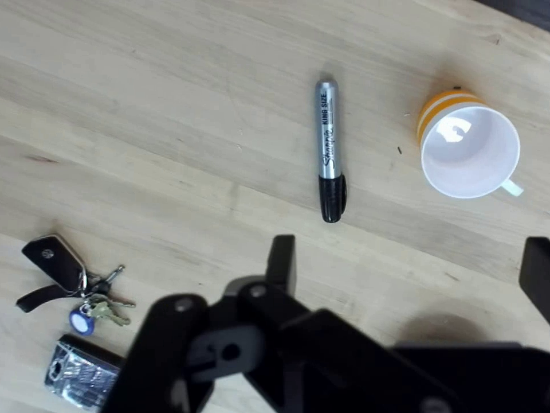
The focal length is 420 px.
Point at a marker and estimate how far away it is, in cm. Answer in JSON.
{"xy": [332, 182], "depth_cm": 40.6}
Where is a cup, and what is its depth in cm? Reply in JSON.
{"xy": [467, 133], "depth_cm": 38.5}
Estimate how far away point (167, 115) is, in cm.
41.3
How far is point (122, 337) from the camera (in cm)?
55.0
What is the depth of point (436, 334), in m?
0.50
